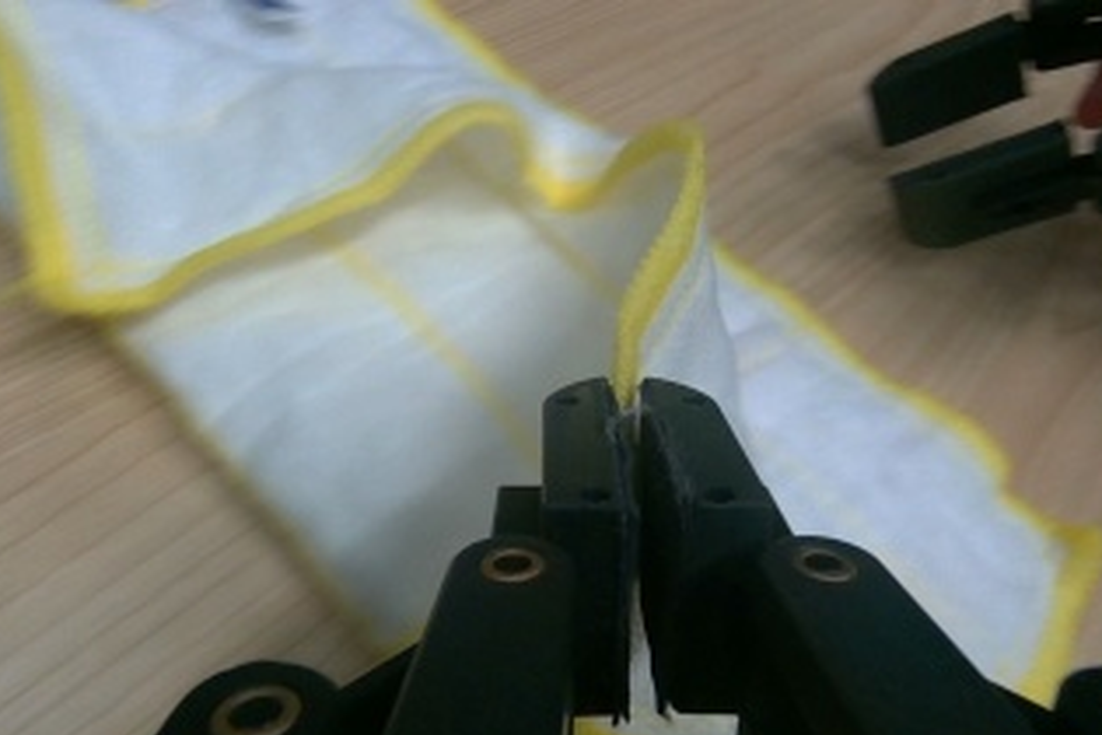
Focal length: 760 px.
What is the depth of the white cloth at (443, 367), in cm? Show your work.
Actual span ≈ 12.5 cm
Edge pixels: (282, 531), (686, 123)
Span in pixels = √((686 − 282)² + (531 − 123)²) = 574 px
Depth = focal length × actual span ÷ span in pixels = 760 × 12.5 ÷ 574 = 16.6 cm
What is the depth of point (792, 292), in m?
0.202
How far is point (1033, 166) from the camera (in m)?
0.177
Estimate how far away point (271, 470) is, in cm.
14.1
